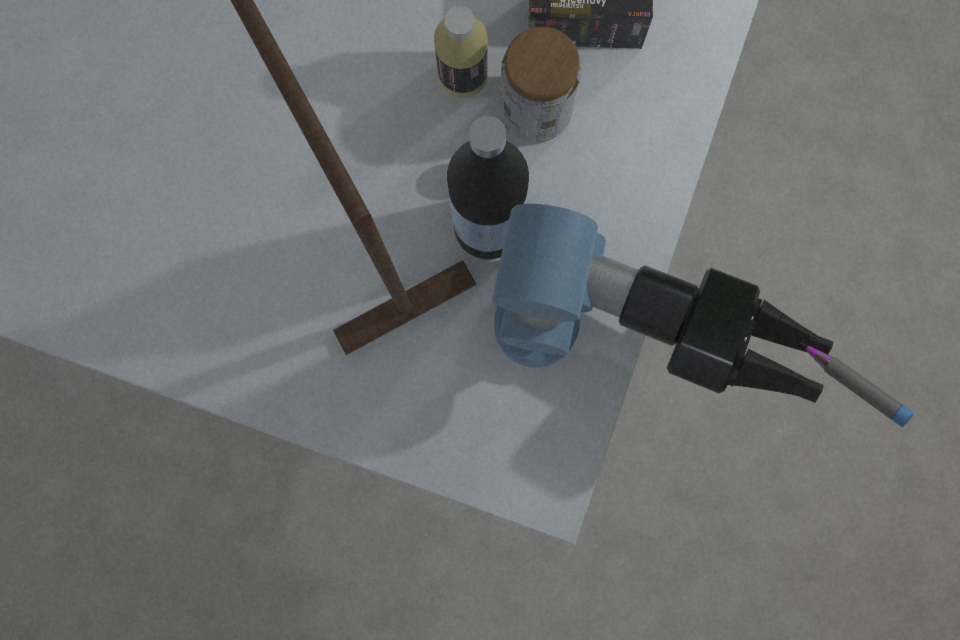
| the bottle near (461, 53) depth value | 103.4 centimetres |
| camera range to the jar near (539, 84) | 100.2 centimetres |
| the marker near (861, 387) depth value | 97.2 centimetres |
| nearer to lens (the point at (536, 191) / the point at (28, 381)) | The point at (536, 191) |
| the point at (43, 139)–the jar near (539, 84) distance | 56.7 centimetres |
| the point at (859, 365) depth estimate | 177.4 centimetres |
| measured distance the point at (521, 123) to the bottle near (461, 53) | 9.9 centimetres |
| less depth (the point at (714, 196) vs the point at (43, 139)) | The point at (43, 139) |
